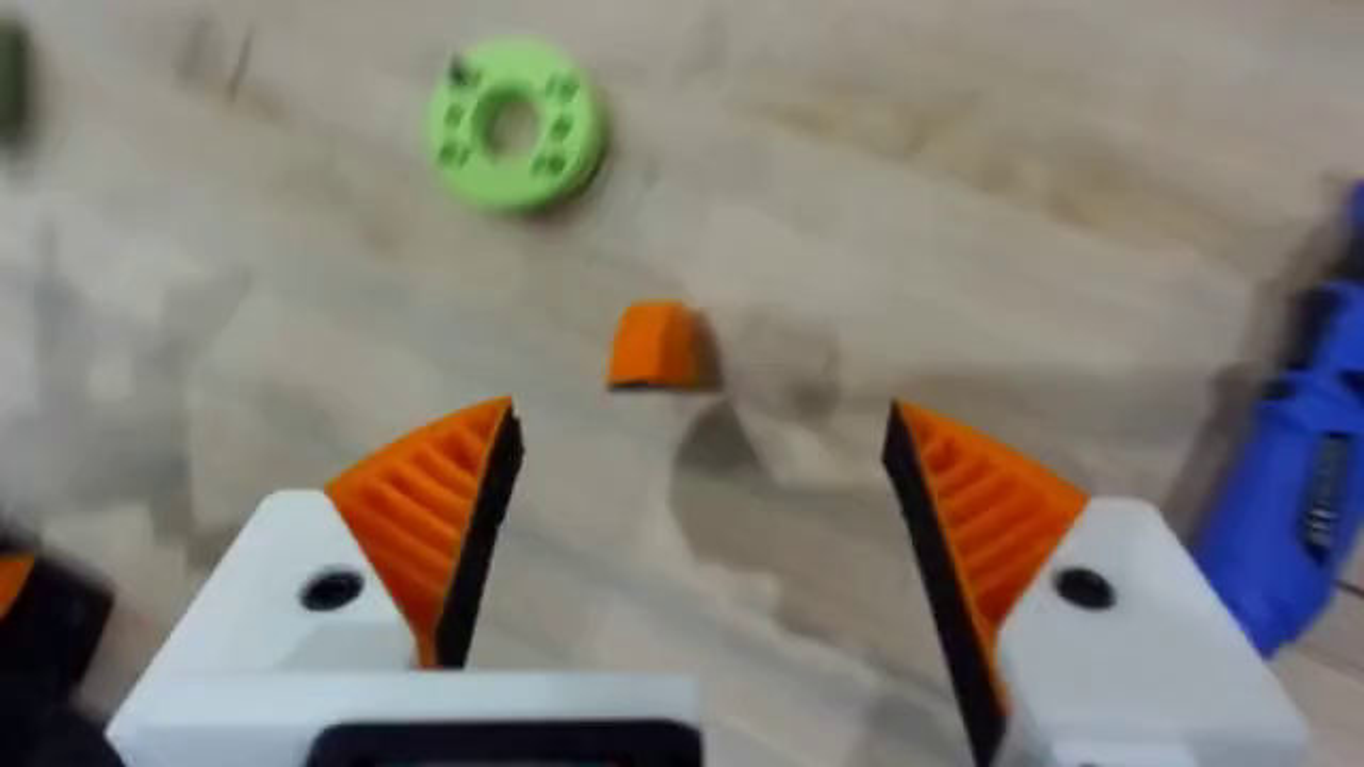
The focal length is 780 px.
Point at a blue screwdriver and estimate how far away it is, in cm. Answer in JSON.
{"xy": [1275, 540], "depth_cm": 29.8}
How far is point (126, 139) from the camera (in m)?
0.453
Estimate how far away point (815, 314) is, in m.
0.374
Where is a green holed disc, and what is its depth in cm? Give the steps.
Position in the image: (508, 71)
Edges: (474, 47), (551, 202)
Size in the image = √((551 - 474)² + (202 - 47)²) = 173 px
True size ≈ 9.1 cm
Distance from the camera = focal length · true size / size in the image = 780 · 9.1 / 173 = 41.0 cm
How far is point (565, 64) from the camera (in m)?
0.385
